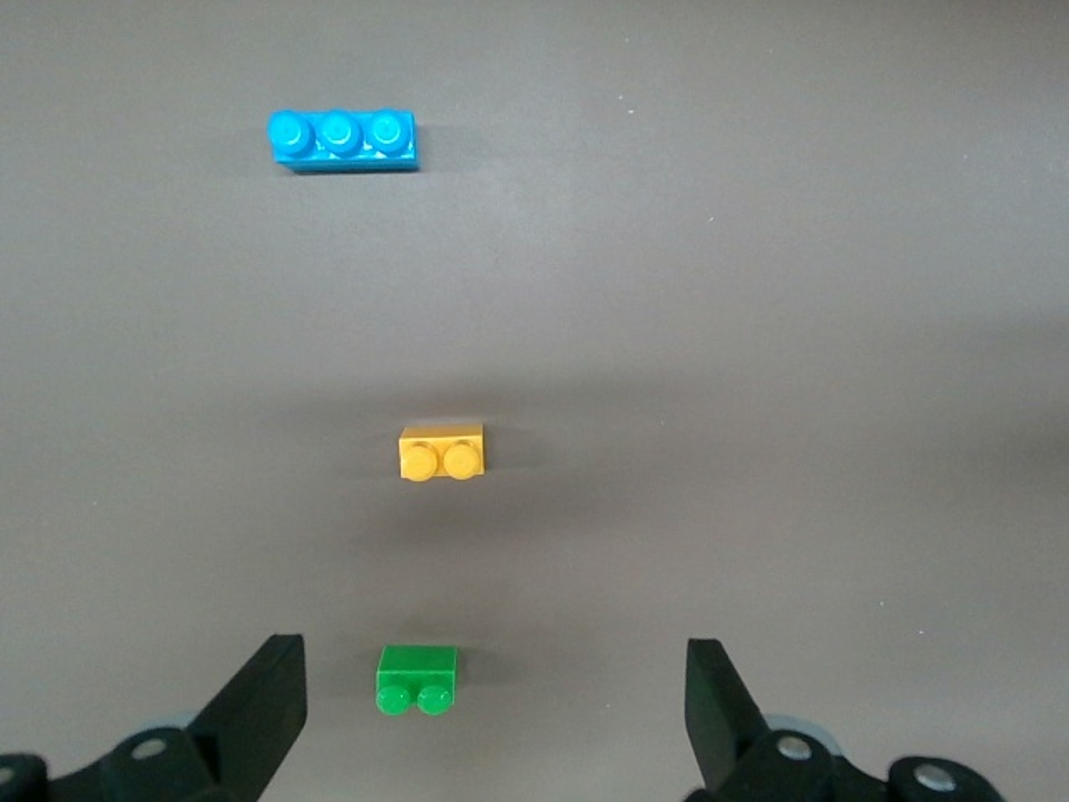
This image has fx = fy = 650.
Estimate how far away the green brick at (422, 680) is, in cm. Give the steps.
Real size ≈ 6.3 cm
Opposite edges: (376, 680), (455, 680)
Size in pixels = 455 - 376 = 79 px
Distance = focal length × real size / size in pixels = 650 × 6.3 / 79 = 51.8 cm
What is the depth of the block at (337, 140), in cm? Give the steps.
Real size ≈ 9.4 cm
Opposite edges: (269, 140), (415, 140)
Size in pixels = 415 - 269 = 146 px
Distance = focal length × real size / size in pixels = 650 × 9.4 / 146 = 41.8 cm
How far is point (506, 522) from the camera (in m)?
0.54
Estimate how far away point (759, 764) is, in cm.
10.6
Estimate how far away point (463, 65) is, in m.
0.47
